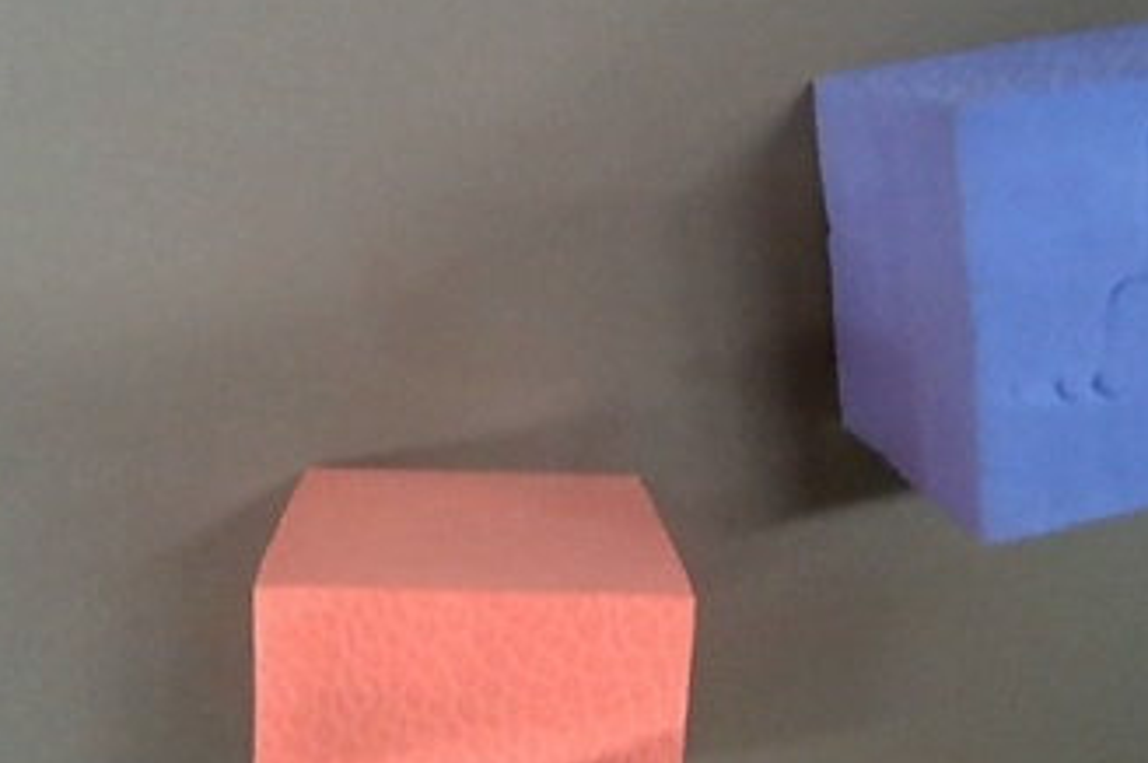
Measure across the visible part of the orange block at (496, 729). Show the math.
Real size ≈ 5.6 cm
Edges: (257, 724), (684, 734)
Size in the image = √((684 − 257)² + (734 − 724)²) = 427 px
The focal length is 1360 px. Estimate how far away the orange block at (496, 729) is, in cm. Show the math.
Distance from the camera = focal length × real size / size in the image = 1360 × 5.6 / 427 = 17.8 cm
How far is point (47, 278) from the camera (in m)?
0.219
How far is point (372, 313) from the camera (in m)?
0.226
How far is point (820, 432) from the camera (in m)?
0.242
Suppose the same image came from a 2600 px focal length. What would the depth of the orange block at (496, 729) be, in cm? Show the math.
Distance from the camera = focal length × real size / size in the image = 2600 × 5.6 / 427 = 34.1 cm
